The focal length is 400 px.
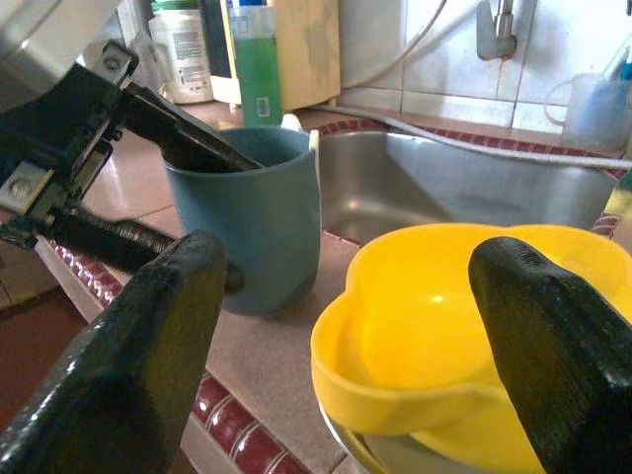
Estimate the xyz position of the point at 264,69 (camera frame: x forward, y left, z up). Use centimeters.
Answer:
(55.5, 7.4, 22.6)

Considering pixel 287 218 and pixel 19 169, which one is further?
pixel 287 218

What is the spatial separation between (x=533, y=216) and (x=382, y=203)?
9.24 inches

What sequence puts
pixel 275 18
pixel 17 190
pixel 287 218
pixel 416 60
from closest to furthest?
pixel 17 190
pixel 287 218
pixel 275 18
pixel 416 60

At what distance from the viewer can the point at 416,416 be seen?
0.337ft

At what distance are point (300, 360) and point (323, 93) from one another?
0.59 meters

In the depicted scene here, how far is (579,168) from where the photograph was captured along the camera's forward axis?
0.45m

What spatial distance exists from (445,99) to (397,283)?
540 millimetres

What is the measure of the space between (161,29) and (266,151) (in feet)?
2.36

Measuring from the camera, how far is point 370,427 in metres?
0.11

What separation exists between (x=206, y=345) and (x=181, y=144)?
117 millimetres

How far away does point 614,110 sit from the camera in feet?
1.45

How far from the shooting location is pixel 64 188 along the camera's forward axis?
0.14 meters

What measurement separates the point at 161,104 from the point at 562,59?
539 millimetres

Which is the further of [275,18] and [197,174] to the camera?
[275,18]

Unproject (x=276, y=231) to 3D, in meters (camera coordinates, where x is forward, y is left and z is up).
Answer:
(0.192, 0.019, 0.000)

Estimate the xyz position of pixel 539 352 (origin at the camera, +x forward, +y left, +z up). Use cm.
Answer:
(7.0, -4.0, -2.2)

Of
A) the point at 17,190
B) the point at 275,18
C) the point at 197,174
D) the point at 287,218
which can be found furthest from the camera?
the point at 275,18

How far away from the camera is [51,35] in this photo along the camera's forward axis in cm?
8.4

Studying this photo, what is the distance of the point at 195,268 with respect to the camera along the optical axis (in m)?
0.08

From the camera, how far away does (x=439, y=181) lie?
60.0 centimetres

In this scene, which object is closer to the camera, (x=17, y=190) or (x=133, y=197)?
(x=17, y=190)

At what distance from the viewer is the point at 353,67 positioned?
73.8 centimetres
